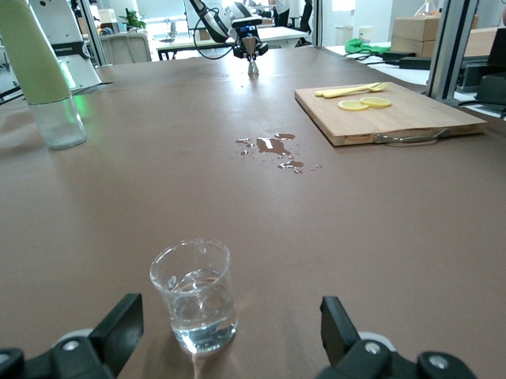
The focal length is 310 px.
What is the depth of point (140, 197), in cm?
38.0
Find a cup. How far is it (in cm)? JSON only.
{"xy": [190, 274], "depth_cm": 23.0}
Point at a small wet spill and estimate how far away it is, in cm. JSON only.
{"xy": [266, 145], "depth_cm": 49.4}
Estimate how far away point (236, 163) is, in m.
0.442
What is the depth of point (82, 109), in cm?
80.9
